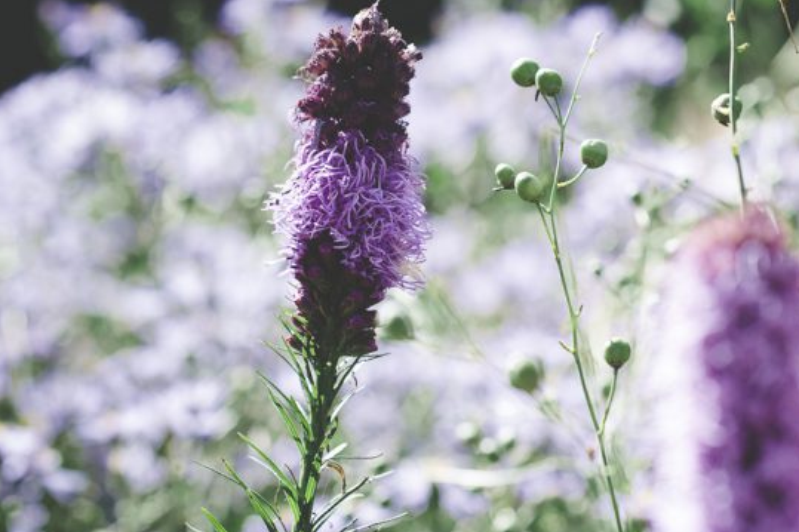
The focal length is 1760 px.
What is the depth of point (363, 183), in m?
0.65
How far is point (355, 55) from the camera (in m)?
0.65
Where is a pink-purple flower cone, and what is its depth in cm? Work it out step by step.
Location: (352, 185)
Edges: (340, 354), (366, 9)
Size in pixels = sqrt((366 - 340)^2 + (354 - 9)^2) = 346 px
Physical size: about 13.0 cm
Distance = focal length * physical size / size in pixels = 1760 * 13.0 / 346 = 66.1 cm
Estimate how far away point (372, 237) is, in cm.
65.9
